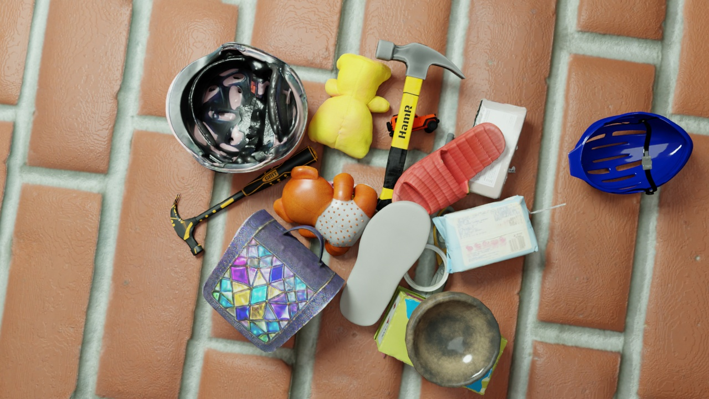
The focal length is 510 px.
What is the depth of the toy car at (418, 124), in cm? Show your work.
Opposite edges: (386, 126), (439, 121)
Actual size ~ 10.4 cm
Size in pixels = sqrt((439 - 386)**2 + (126 - 121)**2) = 53 px
Depth = focal length * actual size / size in pixels = 510 * 10.4 / 53 = 100.1 cm
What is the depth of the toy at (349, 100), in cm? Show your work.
Opposite edges: (370, 59), (334, 149)
Actual size ~ 18.7 cm
Size in pixels = sqrt((370 - 334)**2 + (149 - 59)**2) = 97 px
Depth = focal length * actual size / size in pixels = 510 * 18.7 / 97 = 98.3 cm
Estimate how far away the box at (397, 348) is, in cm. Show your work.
Opposite edges: (384, 316), (495, 368)
Actual size ~ 23.4 cm
Size in pixels = sqrt((495 - 384)**2 + (368 - 316)**2) = 123 px
Depth = focal length * actual size / size in pixels = 510 * 23.4 / 123 = 97.0 cm
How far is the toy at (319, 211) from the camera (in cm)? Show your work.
Opposite edges: (287, 182), (364, 229)
Actual size ~ 17.2 cm
Size in pixels = sqrt((364 - 287)**2 + (229 - 182)**2) = 90 px
Depth = focal length * actual size / size in pixels = 510 * 17.2 / 90 = 97.5 cm
